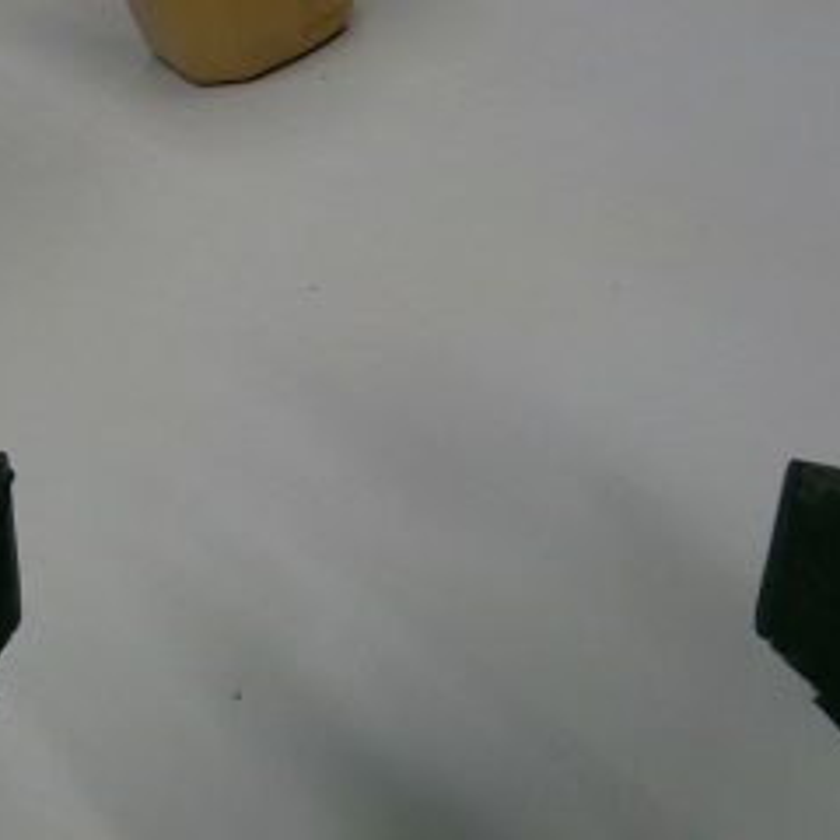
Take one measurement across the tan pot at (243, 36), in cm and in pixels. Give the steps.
Actual size ≈ 6.5 cm
Edges: (148, 43), (323, 43)
Apparent size = 323 - 148 = 175 px
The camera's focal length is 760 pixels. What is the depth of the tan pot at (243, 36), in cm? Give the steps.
Distance from the camera = focal length · actual size / apparent size = 760 · 6.5 / 175 = 28.2 cm
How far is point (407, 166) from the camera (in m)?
0.233
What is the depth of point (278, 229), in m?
0.225
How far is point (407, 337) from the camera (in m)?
0.190
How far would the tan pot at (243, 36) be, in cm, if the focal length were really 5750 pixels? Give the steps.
Distance from the camera = focal length · actual size / apparent size = 5750 · 6.5 / 175 = 213.6 cm
